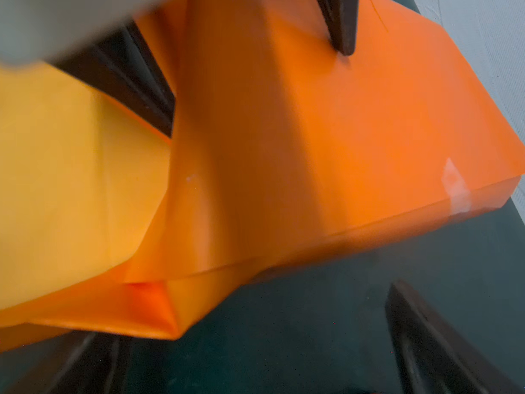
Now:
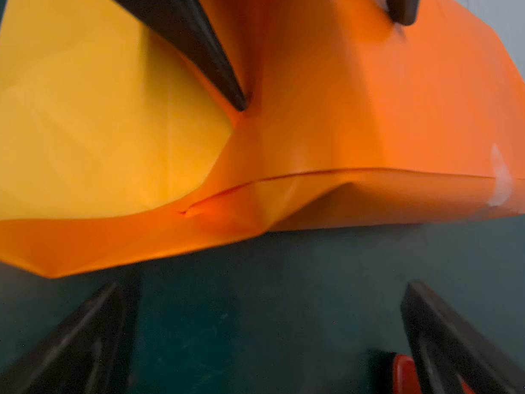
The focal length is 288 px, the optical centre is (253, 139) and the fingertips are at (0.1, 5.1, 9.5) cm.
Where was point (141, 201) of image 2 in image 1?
[71, 276]
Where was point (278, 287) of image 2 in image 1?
[239, 338]
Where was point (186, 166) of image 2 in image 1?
[129, 234]
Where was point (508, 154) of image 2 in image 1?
[464, 166]
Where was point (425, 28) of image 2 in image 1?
[369, 50]
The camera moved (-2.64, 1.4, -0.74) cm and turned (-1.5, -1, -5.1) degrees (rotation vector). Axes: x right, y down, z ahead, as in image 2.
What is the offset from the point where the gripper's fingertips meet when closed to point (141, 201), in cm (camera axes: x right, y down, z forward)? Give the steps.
In image 1: (71, 276)
Lens distortion: small
Without the rotation = (71, 276) rotated by (1.5, 1, 5.1) degrees = (69, 249)
Parallax in x = 69 - 141 = -72 px
Pixels from centre = 69 - 253 = -184 px
Depth = (focal length · move right - pixels from centre · move ahead) / parallax = (288 · (-2.64) - (-184) · (-0.74)) / (-72) = (-760.32 - 136.16) / (-72) = -896.48 / (-72) = 12.5 cm
Right of the camera ≈ -4.9 cm
Down from the camera ≈ 2.5 cm
Offset = (right, down, depth) - fingertips = (-4.9, 2.5, 12.5) - (0.1, 5.1, 9.5) = (-5.0, -2.6, 3.0) cm
Would closing now pinch that exact spot? no
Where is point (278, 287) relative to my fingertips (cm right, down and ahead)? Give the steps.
In image 1: (239, 338)
Lens distortion: small
Without the rotation = (239, 338) rotated by (1.5, 1, 5.1) degrees = (227, 325)
Parallax in x = 227 - 278 = -51 px
Pixels from centre = 227 - 253 = -26 px
Depth = (focal length · move right - pixels from centre · move ahead) / parallax = (288 · (-2.64) - (-26) · (-0.74)) / (-51) = (-760.32 - 19.24) / (-51) = -779.56 / (-51) = 15.3 cm
Right of the camera ≈ 1.3 cm
Down from the camera ≈ 7.3 cm
Offset = (right, down, depth) - fingertips = (1.3, 7.3, 15.3) - (0.1, 5.1, 9.5) = (1.2, 2.2, 5.8) cm
Would closing now pinch that exact spot? no
